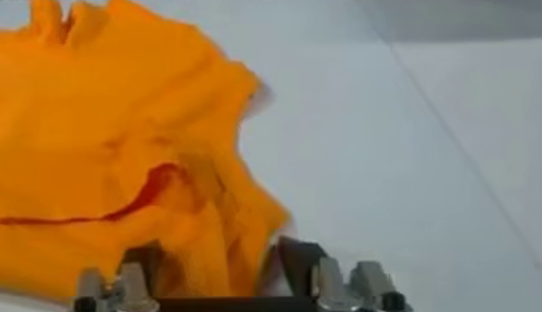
Camera distance of the point at <138, 155> (mm)? Format: JSON
Answer: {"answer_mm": 276}
Report the depth value at the point at <149, 213>. Measure in mm. Format: JSON
Answer: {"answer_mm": 248}
Which is further into the scene, the point at <537, 284> or the point at <441, 182>? Format: JSON
Answer: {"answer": "point at <441, 182>"}
Which object lies further away from the lens, the point at <419, 70> or the point at <187, 14>? Format: JSON
Answer: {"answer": "point at <187, 14>"}
From the camera, how far is the point at <151, 128> (mm)? Format: JSON
Answer: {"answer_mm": 305}
How far apart are the point at <441, 182> and the point at <187, 14> in real space, point to point (mm)? Format: JSON
Answer: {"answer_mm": 341}
If you stretched a string from the point at <537, 284> straight to the point at <138, 155>, how long would it be (mm)? Format: JSON
Answer: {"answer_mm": 215}
